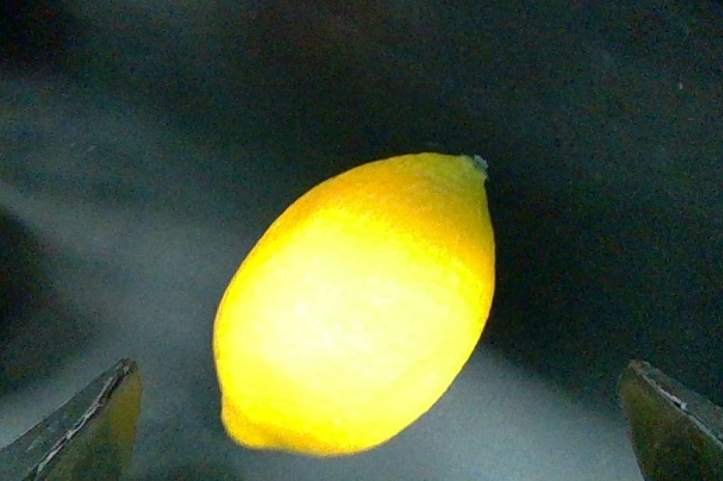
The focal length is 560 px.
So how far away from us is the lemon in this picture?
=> About 12.1 cm from the camera.
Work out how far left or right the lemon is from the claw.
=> Maybe 0.2 cm left.
